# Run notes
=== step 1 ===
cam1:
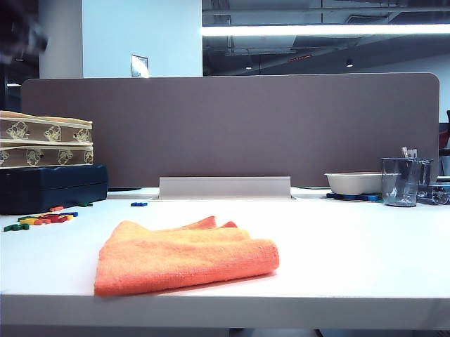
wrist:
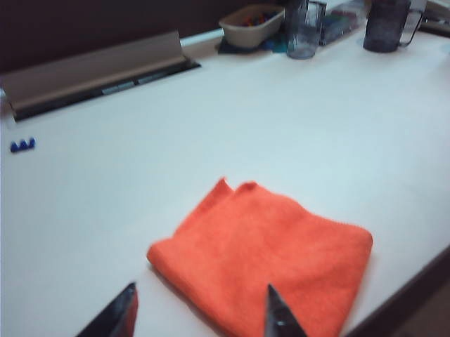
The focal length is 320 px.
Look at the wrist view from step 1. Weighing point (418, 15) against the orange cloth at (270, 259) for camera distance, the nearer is the orange cloth at (270, 259).
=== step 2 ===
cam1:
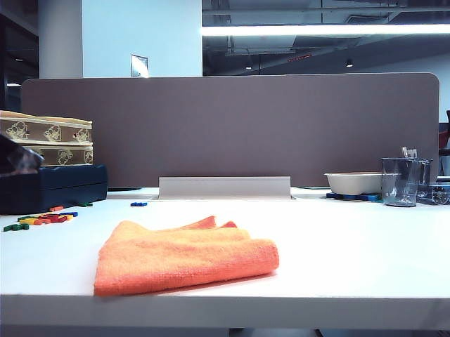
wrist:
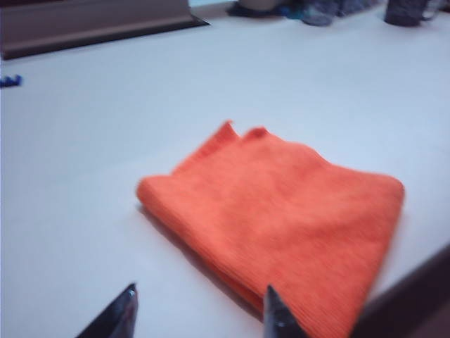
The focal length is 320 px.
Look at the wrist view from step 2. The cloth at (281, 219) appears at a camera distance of 24 cm.
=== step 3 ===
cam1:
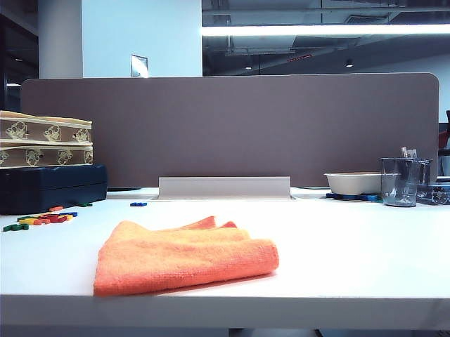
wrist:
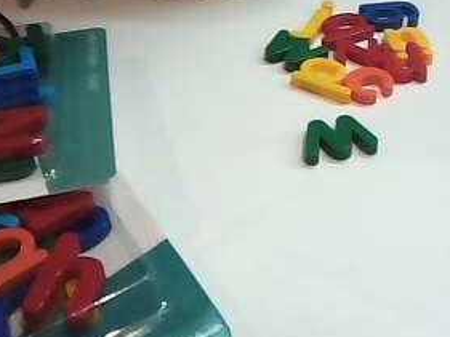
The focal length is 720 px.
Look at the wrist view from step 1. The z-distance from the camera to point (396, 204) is 36 cm.
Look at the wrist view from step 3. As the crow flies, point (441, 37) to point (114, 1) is 19 cm.
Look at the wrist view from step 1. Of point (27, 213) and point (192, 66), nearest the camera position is point (27, 213).
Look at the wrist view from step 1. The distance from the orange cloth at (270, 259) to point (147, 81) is 48 cm.
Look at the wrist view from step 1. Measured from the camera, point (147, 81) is 64 cm away.
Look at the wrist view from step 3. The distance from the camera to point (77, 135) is 28 cm.
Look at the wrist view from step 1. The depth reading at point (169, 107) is 56 cm.
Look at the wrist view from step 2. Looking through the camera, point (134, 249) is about 24 cm away.
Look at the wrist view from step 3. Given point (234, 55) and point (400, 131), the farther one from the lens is point (234, 55).
